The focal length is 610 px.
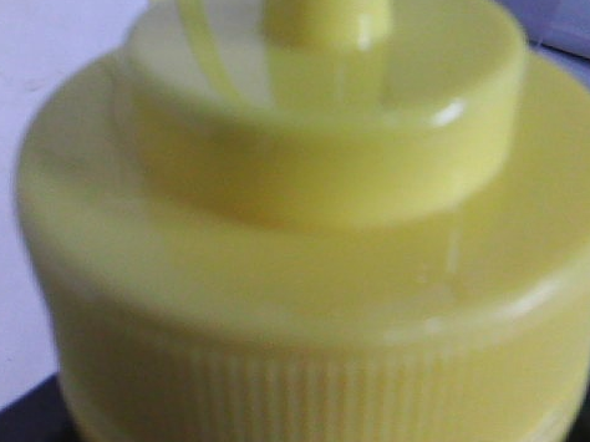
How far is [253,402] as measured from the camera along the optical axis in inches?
2.03

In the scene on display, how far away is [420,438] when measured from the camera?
0.169ft

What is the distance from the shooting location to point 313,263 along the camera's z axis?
0.05m

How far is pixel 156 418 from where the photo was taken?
0.06m

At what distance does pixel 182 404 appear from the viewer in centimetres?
5.4

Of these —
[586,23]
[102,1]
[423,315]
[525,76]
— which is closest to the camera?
[423,315]

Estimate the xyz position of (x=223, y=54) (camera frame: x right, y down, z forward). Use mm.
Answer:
(-7, -16, 59)

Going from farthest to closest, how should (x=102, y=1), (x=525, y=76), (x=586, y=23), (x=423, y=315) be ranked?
(x=586, y=23)
(x=102, y=1)
(x=525, y=76)
(x=423, y=315)

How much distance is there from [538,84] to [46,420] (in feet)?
0.23

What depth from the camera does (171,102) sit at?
2.18 inches

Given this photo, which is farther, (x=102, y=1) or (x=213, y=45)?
(x=102, y=1)

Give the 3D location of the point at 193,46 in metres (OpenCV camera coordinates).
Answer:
(-0.010, -0.017, 0.060)

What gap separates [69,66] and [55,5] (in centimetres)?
2.7

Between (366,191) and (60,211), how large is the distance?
2.8cm

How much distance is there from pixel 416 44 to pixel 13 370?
298mm

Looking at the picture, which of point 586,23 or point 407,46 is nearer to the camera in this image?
point 407,46

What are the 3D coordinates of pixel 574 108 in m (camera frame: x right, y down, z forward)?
(0.033, -0.013, 0.070)

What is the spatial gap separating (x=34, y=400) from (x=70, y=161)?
1.16 inches

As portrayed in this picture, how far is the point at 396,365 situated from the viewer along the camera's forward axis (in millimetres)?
47

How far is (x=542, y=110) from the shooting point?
0.07 m

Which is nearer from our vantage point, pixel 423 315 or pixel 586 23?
pixel 423 315

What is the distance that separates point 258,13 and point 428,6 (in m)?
0.02

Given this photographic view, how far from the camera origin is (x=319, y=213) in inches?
2.08
